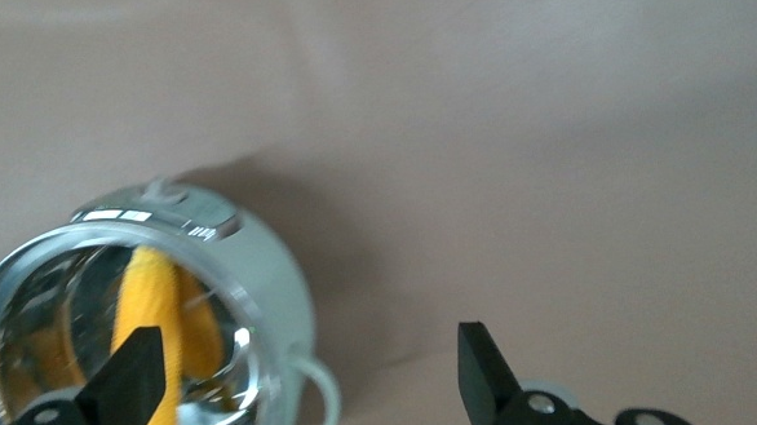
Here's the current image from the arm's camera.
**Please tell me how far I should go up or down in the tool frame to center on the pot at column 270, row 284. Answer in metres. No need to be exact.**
down 0.06

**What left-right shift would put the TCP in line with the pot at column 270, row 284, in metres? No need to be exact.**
left 0.04

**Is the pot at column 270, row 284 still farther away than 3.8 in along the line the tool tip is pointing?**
Yep.

